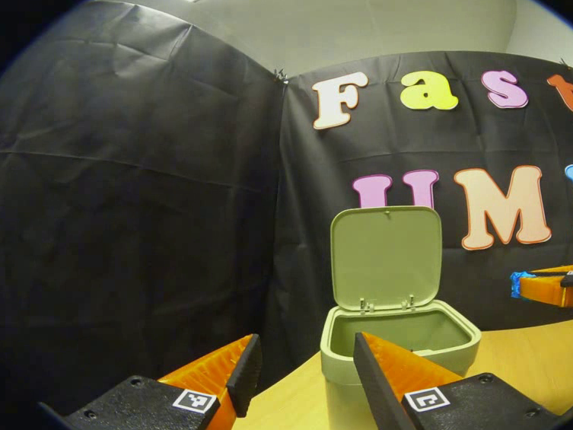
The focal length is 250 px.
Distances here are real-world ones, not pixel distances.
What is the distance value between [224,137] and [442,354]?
0.794m

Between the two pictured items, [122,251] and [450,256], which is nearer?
[122,251]

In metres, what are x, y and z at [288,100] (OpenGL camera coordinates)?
(-0.005, 0.624, -1.041)

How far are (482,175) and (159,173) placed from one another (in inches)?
36.70

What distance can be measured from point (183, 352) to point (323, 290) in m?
0.605

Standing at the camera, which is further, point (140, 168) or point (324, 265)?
point (324, 265)

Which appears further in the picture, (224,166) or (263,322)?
(263,322)

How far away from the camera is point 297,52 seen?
3.450 ft

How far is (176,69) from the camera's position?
512mm

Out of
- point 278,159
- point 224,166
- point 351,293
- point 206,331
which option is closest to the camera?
point 351,293

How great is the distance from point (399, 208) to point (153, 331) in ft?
1.969

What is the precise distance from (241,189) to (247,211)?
0.089 m

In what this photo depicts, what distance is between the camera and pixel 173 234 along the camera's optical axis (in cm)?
54.1

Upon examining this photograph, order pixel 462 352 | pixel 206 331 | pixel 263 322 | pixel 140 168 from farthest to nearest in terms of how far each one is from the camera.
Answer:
pixel 263 322 → pixel 206 331 → pixel 140 168 → pixel 462 352

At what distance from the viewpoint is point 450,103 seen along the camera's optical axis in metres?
0.647

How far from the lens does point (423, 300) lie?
348mm

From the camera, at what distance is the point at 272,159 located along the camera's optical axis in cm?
97.0

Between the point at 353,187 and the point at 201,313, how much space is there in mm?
697

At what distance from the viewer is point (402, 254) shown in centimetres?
35.5

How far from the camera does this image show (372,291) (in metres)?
0.374

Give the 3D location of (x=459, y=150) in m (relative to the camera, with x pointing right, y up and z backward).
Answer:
(0.576, 0.261, -0.631)

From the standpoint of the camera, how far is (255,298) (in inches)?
32.16

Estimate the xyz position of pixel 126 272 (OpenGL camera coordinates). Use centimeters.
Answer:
(-34.6, -13.1, -42.0)
